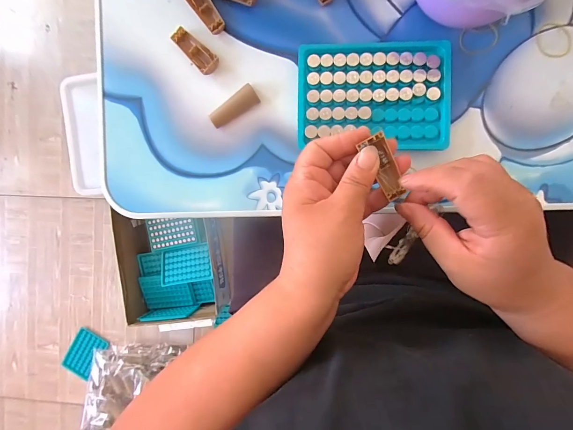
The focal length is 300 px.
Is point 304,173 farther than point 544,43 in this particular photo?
No

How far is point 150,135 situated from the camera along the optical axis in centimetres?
29.6

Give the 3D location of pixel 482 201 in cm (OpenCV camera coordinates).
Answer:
(11.3, -0.8, 17.3)

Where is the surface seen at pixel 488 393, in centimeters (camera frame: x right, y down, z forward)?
(11.6, 10.3, 17.2)

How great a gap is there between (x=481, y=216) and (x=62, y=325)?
3.499ft

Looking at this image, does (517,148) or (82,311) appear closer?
(517,148)

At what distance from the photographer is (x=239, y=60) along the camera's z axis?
0.947ft

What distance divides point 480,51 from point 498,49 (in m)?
0.017

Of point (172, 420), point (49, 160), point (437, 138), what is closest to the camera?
point (172, 420)

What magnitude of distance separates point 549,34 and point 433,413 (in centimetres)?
32.7

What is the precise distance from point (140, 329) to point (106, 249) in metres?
0.244

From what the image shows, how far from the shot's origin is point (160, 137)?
295 mm

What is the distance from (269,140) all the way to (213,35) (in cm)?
11.4

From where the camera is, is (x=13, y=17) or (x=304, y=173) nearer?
(x=304, y=173)

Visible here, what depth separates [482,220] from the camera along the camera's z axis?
176 mm

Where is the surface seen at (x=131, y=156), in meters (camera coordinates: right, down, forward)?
(-0.152, -0.057, 0.295)

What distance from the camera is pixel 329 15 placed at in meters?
0.281

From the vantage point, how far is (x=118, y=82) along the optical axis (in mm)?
296

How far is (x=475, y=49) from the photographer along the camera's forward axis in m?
0.271

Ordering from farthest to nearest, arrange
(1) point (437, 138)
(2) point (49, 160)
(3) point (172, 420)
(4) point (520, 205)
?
1. (2) point (49, 160)
2. (1) point (437, 138)
3. (3) point (172, 420)
4. (4) point (520, 205)

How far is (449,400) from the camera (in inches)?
6.57

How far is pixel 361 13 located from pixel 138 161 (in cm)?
25.5

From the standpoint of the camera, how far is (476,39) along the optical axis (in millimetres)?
272
